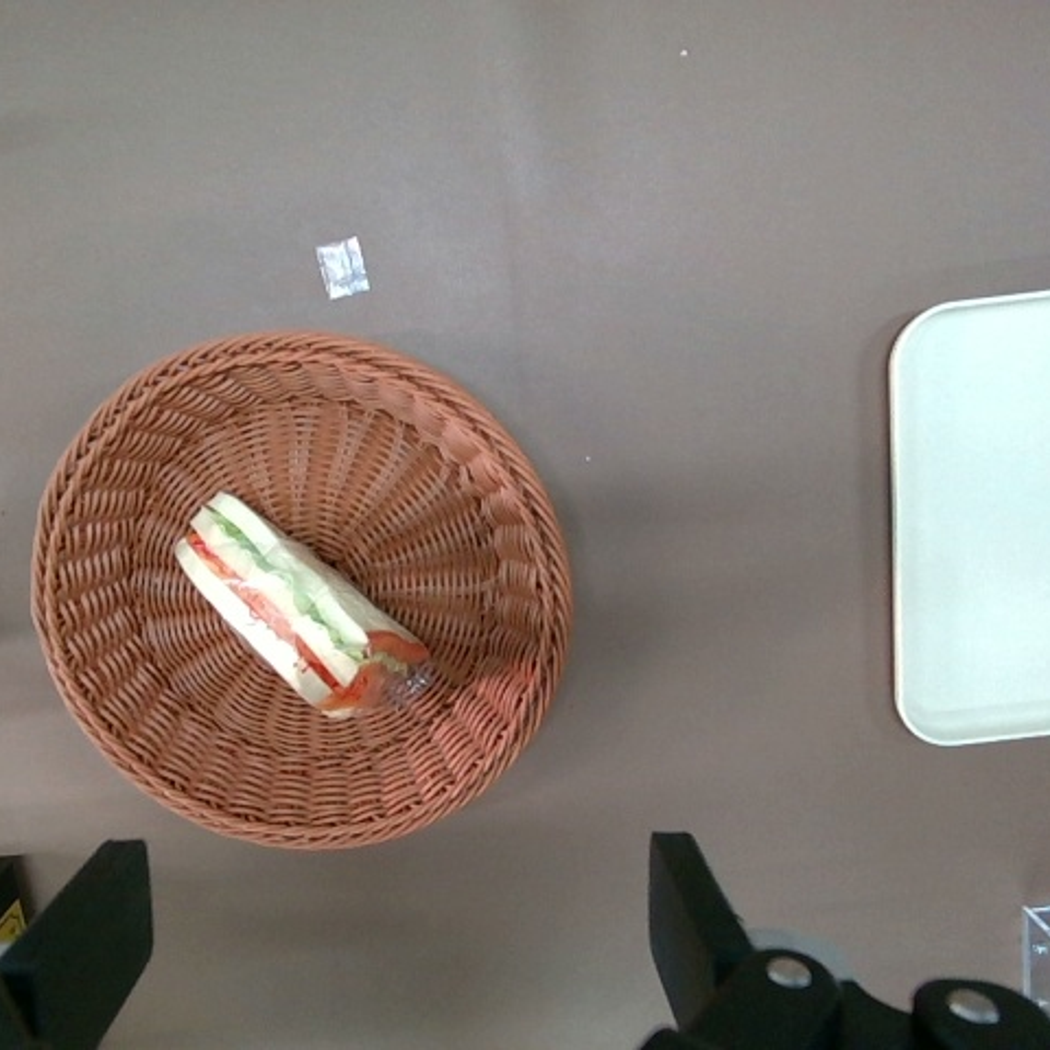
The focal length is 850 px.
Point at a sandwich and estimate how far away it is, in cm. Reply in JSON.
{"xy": [298, 609], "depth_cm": 41.5}
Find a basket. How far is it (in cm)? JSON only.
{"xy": [101, 701], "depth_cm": 49.0}
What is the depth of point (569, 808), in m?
0.544
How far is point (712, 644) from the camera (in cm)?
51.8
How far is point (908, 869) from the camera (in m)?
0.545
